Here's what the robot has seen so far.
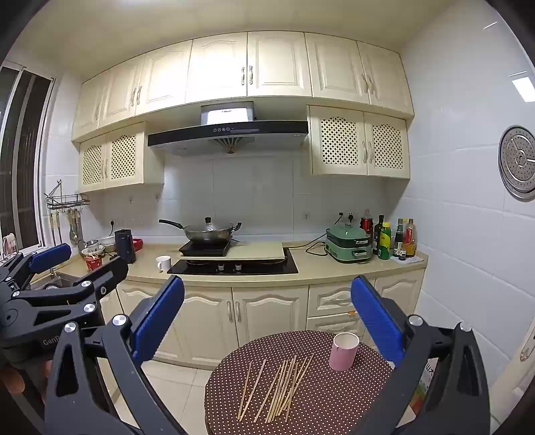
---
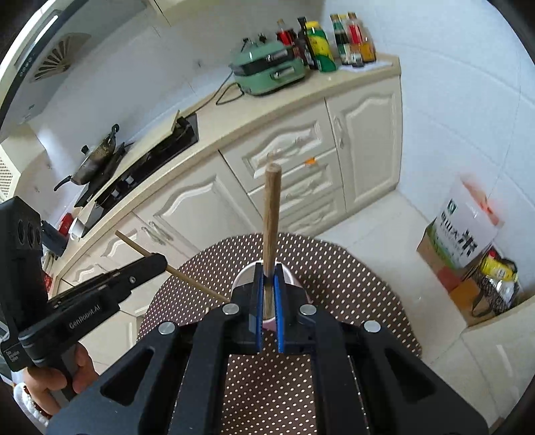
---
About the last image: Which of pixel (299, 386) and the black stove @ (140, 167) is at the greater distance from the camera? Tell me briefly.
the black stove @ (140, 167)
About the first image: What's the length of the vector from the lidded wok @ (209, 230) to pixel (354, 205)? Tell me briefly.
Close to 42.9 inches.
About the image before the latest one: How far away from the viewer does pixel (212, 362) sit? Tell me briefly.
Roughly 43.0 inches.
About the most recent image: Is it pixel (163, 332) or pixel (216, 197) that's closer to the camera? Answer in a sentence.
Pixel (163, 332) is closest.
